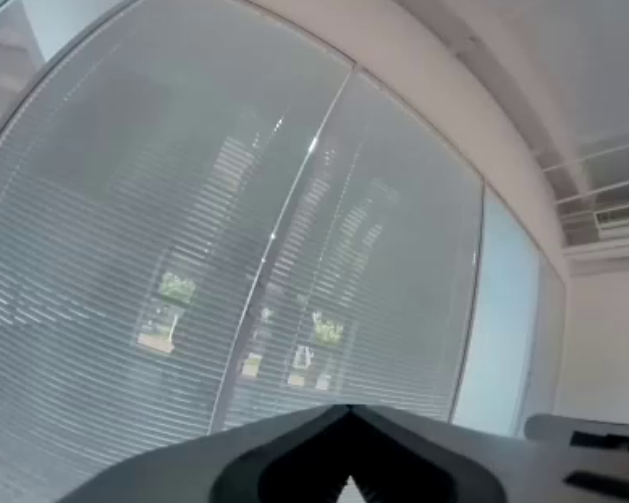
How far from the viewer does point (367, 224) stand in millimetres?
1115

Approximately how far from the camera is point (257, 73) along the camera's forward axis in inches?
40.50

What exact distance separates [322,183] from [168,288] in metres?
0.726

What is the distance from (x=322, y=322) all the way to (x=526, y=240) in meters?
2.212

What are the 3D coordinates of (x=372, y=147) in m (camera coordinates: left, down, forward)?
(-0.291, -0.543, 1.209)

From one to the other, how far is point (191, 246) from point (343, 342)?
2.273 ft

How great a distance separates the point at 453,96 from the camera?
1687 mm

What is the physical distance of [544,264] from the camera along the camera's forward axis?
200.3 centimetres

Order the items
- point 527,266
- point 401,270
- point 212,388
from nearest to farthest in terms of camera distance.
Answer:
point 212,388 < point 401,270 < point 527,266

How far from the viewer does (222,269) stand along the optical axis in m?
0.841

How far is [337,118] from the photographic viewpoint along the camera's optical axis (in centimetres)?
115.1

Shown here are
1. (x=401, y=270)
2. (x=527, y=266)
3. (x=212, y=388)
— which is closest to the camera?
(x=212, y=388)

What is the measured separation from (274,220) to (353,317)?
1.705 feet

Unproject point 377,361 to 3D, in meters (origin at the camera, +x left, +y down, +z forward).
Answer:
(-0.283, 0.503, 1.016)

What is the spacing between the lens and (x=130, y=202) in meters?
0.753

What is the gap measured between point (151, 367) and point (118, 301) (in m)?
0.238

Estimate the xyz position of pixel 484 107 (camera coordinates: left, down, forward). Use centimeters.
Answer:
(-162.3, -149.2, 193.7)

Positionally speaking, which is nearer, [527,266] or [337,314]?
[337,314]

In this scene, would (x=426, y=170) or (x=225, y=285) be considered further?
(x=426, y=170)

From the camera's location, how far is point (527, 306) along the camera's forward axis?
1.706m

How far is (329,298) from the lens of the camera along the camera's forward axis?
3.220ft

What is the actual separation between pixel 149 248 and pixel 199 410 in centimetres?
57.2
